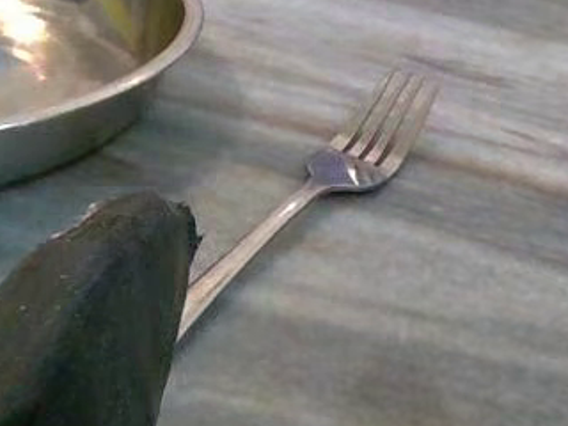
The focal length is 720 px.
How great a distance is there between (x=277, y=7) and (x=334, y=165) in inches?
4.87

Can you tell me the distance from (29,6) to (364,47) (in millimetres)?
119

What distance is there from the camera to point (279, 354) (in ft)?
0.493

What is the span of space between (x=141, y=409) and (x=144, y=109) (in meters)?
0.145

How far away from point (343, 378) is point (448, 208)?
0.227ft

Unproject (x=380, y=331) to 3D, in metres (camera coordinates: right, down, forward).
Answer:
(0.021, 0.026, 0.157)

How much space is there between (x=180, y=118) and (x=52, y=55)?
46 mm

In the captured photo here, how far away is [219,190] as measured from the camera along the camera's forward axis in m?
0.195

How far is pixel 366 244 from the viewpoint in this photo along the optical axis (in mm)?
181

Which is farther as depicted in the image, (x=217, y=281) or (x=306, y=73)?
(x=306, y=73)

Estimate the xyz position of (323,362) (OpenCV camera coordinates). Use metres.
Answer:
(0.008, 0.031, 0.149)

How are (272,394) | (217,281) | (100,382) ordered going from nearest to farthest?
1. (100,382)
2. (272,394)
3. (217,281)

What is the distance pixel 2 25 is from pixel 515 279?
180 millimetres

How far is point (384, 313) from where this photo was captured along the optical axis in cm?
16.2

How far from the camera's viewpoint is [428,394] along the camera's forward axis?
143 mm

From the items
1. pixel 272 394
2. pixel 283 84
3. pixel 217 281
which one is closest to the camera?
pixel 272 394

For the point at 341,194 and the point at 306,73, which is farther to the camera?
the point at 306,73

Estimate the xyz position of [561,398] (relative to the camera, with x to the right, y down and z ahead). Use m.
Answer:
(0.058, 0.039, 0.144)

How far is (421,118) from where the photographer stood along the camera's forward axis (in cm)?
23.5

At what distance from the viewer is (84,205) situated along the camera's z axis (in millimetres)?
186

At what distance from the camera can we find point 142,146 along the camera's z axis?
0.687ft

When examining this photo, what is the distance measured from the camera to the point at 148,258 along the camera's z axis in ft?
0.278

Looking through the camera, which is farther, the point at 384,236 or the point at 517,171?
the point at 517,171
